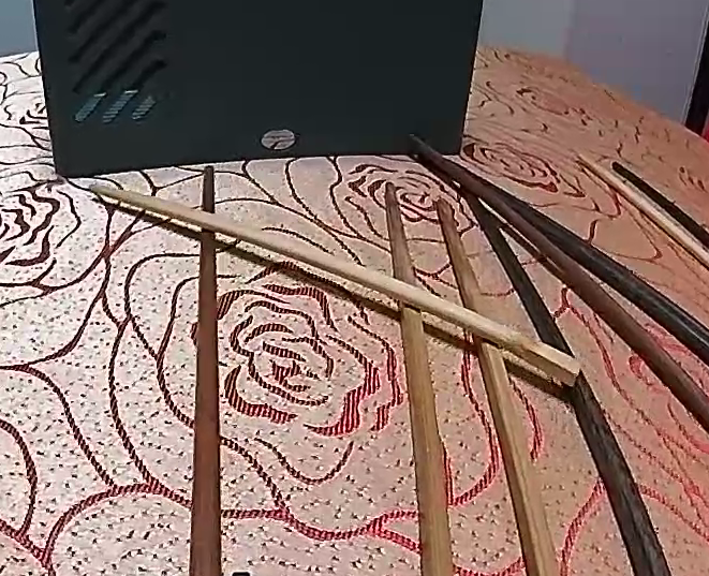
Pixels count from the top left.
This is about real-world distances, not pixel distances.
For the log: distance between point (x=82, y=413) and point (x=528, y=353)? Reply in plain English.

The distance separating point (x=82, y=413) and point (x=528, y=353) is roughly 13.2cm.

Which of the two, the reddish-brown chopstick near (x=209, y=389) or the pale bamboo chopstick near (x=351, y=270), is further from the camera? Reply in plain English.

Between the reddish-brown chopstick near (x=209, y=389) and the pale bamboo chopstick near (x=351, y=270), the one lying at greater depth is the pale bamboo chopstick.

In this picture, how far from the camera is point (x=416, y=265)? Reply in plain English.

From where the picture was taken, point (x=416, y=265) is about 24.5cm away.

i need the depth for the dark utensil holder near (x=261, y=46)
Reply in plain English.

From the viewpoint of this photo, the dark utensil holder near (x=261, y=46) is 28.3cm away.

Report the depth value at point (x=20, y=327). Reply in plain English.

The image puts point (x=20, y=327) at a depth of 18.6cm.

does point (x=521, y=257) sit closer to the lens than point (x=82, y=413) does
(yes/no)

no

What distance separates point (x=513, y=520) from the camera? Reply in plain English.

The camera's distance to point (x=513, y=520) comes out to 15.2cm.

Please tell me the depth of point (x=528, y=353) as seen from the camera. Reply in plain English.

From the viewpoint of this photo, point (x=528, y=353) is 20.0cm away.

